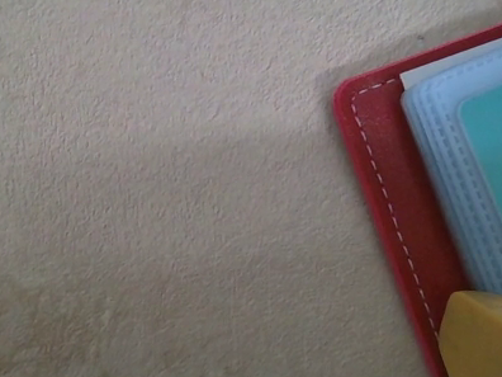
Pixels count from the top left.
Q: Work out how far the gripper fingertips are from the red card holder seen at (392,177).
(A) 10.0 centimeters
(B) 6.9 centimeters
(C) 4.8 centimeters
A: (C)
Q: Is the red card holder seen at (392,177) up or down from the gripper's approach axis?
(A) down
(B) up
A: (B)
